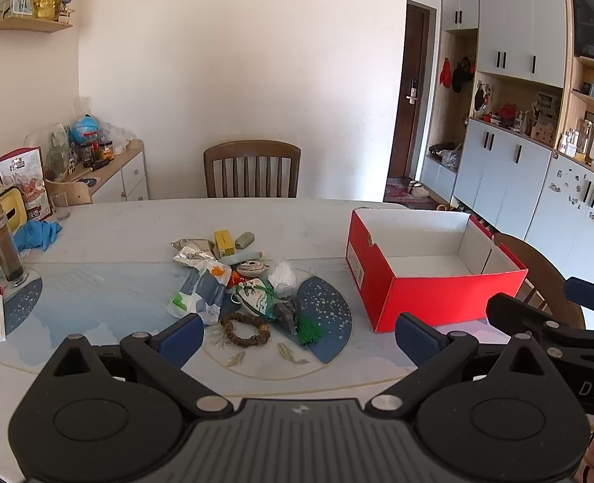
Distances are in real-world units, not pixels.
Length of the straight line joining the spot at 481,80 and the spot at 387,220? No need to be exact. Don't use digits.
Answer: Two hundred fifty-four centimetres.
How far off is the open red box @ 434,302 from whoever took this picture? No need to be exact. Don't use digits.
Answer: Forty-one centimetres.
Please compute the straight-line distance between the open red box @ 434,302 and the yellow box @ 223,242. No need to be exact. Don't use digits.
Answer: Forty centimetres.
depth from camera for the spot at 387,220
No need to be exact. Don't use digits.
Answer: Fifty-seven centimetres.
For the yellow box @ 223,242 and the green tassel @ 309,330, how much farther from the camera is the first? No need to be exact. Don't use digits.
Answer: Fourteen centimetres.
Which of the spot at 260,384 and the white-blue packet @ 206,293 is at the front, depth-wise?
Answer: The spot at 260,384.
